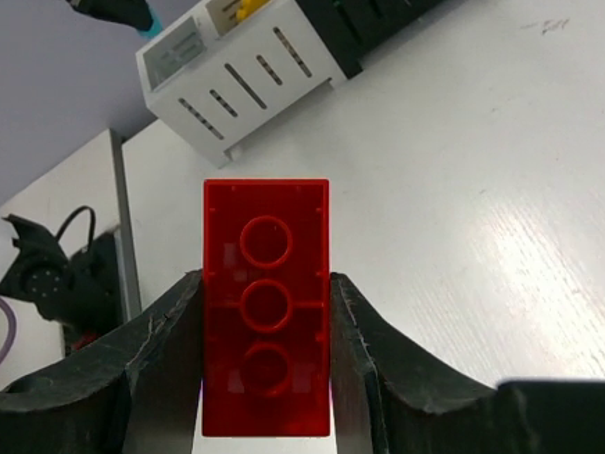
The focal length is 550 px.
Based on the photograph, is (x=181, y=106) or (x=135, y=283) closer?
(x=181, y=106)

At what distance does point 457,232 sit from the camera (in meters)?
0.479

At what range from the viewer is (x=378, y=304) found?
0.487 meters

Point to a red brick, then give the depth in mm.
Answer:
(265, 276), 135 mm

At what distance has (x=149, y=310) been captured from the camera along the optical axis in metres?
0.111

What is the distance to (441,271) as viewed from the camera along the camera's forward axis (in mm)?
471

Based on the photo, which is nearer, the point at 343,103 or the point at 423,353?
the point at 423,353

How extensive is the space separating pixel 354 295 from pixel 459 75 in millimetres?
479

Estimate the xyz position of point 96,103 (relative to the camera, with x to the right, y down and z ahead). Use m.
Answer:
(-0.301, -0.180, 0.782)

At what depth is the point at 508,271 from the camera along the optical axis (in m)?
0.443

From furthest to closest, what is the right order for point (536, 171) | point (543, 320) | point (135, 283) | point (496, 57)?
point (135, 283) → point (496, 57) → point (536, 171) → point (543, 320)

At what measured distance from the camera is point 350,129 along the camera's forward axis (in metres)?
0.590

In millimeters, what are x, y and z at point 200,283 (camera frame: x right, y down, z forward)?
(-25, 14, 133)

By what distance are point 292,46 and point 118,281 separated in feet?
1.119

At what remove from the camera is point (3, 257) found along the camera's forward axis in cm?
51.8

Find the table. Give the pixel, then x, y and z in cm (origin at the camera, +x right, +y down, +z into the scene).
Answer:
(554, 193), at (20.7, -2.7, 45.2)

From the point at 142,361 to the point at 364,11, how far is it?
0.540m

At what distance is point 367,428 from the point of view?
0.071 meters

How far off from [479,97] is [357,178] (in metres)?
0.141
